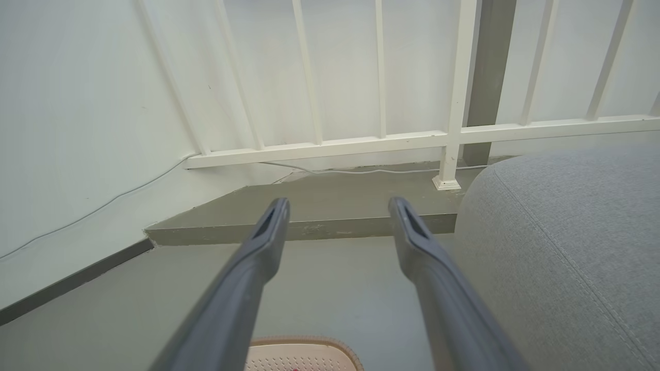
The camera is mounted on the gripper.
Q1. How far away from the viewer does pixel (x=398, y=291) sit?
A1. Looks like 0.595 m.

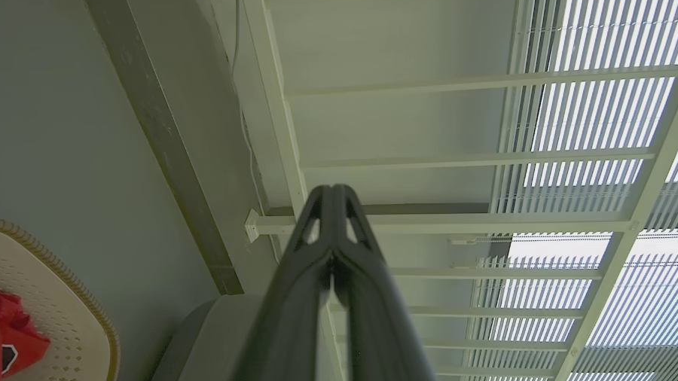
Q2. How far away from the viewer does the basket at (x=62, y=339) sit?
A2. Looks like 0.438 m.

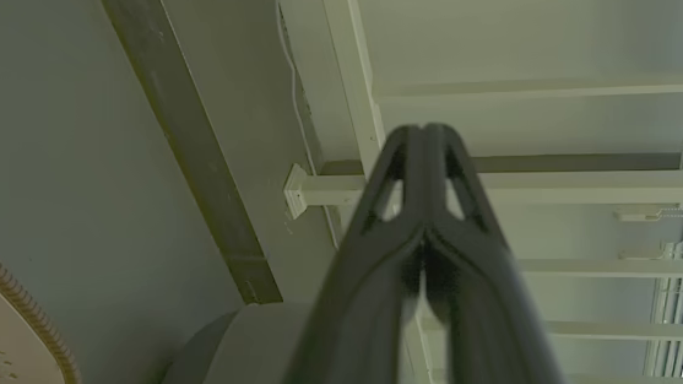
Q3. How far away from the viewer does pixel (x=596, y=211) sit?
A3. Looks like 1.070 m.

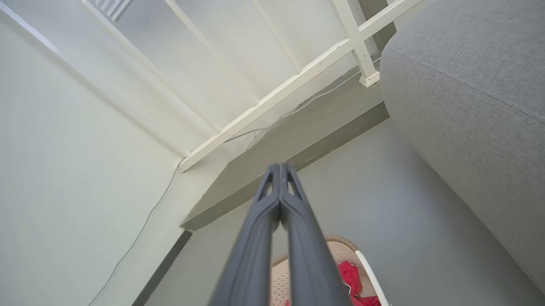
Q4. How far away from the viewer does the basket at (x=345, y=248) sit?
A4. Looks like 0.396 m.

